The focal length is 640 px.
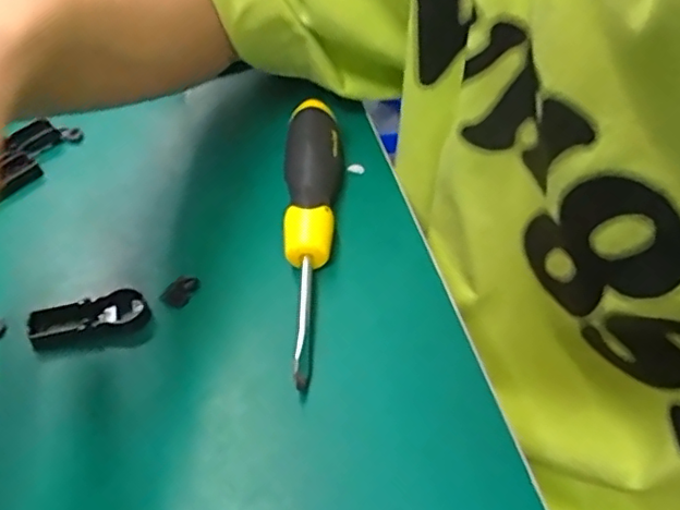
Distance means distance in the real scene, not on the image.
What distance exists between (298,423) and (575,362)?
15.6 centimetres

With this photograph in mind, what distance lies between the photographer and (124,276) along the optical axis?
32.6cm

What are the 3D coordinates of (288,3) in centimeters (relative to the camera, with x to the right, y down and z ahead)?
(-2.7, -13.2, 33.5)

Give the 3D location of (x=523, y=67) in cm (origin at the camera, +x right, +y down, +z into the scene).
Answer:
(8.4, -8.6, 29.4)

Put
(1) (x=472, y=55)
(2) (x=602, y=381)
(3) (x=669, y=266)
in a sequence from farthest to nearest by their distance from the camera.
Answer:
(2) (x=602, y=381)
(1) (x=472, y=55)
(3) (x=669, y=266)

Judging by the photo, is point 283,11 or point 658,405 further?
point 283,11

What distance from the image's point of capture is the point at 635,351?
29.3 centimetres

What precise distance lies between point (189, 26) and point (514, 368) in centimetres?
25.3

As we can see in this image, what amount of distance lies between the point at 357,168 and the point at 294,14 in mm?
94

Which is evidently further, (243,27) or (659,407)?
(243,27)

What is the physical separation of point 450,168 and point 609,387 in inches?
5.42

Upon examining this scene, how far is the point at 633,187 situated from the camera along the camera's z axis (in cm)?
24.7

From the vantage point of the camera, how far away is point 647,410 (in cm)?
30.5

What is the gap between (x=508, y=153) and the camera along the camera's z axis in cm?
31.9

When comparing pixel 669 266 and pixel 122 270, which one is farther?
pixel 122 270

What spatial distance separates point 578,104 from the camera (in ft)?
0.844

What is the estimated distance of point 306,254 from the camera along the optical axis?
318 mm

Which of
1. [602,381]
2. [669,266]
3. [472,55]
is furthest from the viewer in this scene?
[602,381]

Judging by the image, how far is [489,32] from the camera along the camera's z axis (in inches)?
11.07

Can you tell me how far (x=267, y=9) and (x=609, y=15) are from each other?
177 millimetres

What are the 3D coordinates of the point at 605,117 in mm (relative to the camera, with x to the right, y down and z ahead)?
(103, -53, 248)

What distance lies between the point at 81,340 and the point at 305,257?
0.370 feet

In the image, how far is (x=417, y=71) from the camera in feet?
1.086
